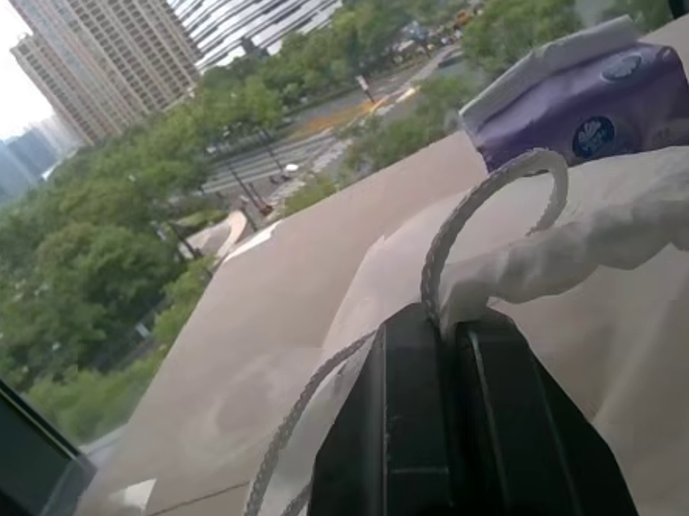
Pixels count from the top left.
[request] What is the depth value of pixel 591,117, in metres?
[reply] Close to 0.320 metres.
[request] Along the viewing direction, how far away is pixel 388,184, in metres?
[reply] 0.664 metres, roughly.
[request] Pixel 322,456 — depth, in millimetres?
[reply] Looks like 70 millimetres.
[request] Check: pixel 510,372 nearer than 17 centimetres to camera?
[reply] yes
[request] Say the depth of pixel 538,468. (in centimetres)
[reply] Approximately 6.0 centimetres.
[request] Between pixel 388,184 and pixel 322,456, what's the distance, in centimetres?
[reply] Close to 60.4 centimetres.
